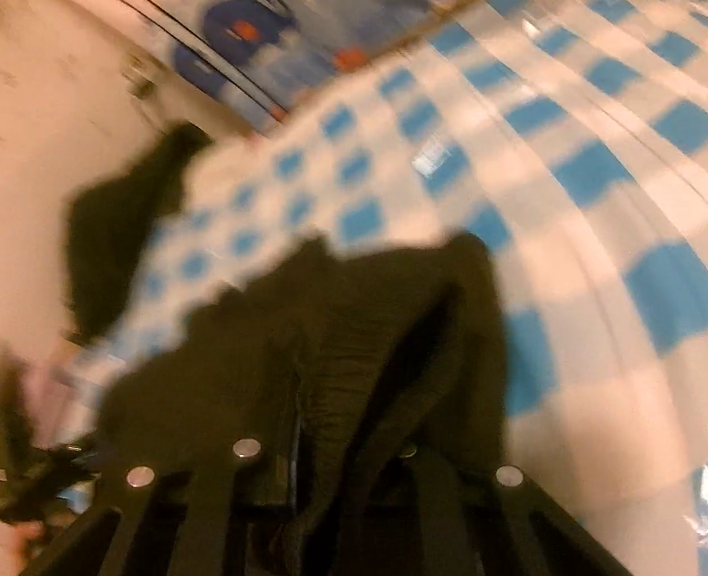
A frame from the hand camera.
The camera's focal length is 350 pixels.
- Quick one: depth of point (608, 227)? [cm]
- ~17.5 centimetres
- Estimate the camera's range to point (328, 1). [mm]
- ~596 millimetres
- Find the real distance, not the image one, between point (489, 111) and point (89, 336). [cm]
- ~88.5 centimetres
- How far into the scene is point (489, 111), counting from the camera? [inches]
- ~12.6 inches
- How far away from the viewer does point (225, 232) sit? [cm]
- ~58.5 centimetres
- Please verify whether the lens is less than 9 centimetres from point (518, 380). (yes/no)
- no
